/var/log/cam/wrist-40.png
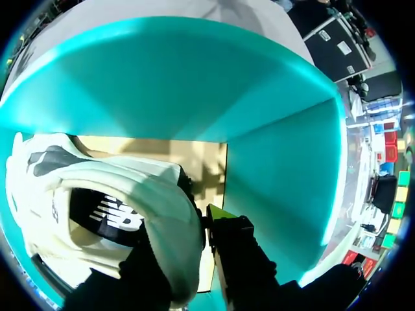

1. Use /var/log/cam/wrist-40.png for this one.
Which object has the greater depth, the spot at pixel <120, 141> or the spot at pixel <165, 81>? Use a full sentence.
Between the spot at pixel <120, 141> and the spot at pixel <165, 81>, the object deeper in the scene is the spot at pixel <120, 141>.
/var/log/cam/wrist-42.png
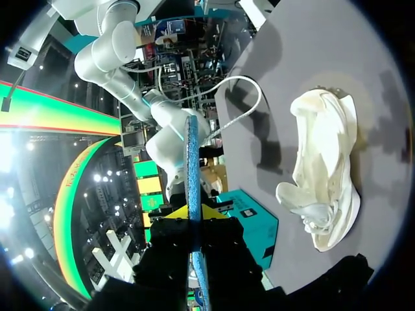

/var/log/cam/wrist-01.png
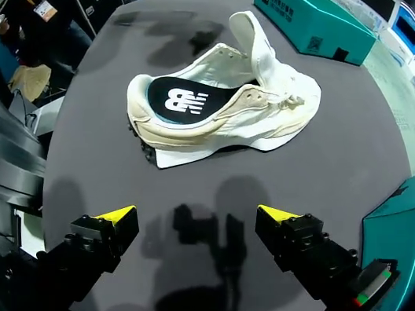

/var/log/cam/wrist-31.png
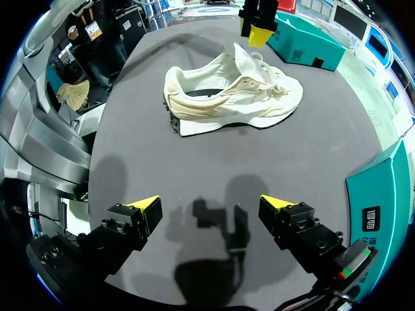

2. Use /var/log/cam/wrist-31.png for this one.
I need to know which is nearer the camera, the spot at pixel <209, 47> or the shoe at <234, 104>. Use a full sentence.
Comparing the spot at pixel <209, 47> with the shoe at <234, 104>, the nearer to the camera is the shoe at <234, 104>.
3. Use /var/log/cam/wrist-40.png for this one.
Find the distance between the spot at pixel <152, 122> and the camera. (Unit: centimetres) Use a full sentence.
The distance between the camera and the spot at pixel <152, 122> comes out to 9.1 cm.
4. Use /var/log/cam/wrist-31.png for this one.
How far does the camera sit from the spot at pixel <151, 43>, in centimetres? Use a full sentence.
Along the camera's viewing axis, the spot at pixel <151, 43> is 49.2 cm out.
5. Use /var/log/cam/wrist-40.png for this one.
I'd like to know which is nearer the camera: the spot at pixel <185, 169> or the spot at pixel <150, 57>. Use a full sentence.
The nearer to the camera, of the spot at pixel <185, 169> and the spot at pixel <150, 57>, is the spot at pixel <150, 57>.
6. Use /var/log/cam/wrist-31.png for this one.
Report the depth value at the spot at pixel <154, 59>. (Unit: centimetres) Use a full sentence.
The distance between the lens and the spot at pixel <154, 59> is 40.8 cm.
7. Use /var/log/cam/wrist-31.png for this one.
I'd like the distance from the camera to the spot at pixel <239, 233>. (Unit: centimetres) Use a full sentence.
The camera sees the spot at pixel <239, 233> at a depth of 18.9 cm.
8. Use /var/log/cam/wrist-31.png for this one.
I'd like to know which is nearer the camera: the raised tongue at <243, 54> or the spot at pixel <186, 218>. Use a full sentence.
Of the raised tongue at <243, 54> and the spot at pixel <186, 218>, the camera is closer to the raised tongue at <243, 54>.
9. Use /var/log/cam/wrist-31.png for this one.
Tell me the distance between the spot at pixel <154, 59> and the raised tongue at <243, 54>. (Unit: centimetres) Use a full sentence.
The straight-line distance between the spot at pixel <154, 59> and the raised tongue at <243, 54> is 40.5 cm.
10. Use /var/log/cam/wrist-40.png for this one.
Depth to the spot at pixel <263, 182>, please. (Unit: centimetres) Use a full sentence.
Judging by eye, the spot at pixel <263, 182> is 8.7 cm from the camera.
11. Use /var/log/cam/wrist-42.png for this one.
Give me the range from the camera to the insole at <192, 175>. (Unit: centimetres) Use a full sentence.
The estimated depth of the insole at <192, 175> from the camera is 9.1 cm.
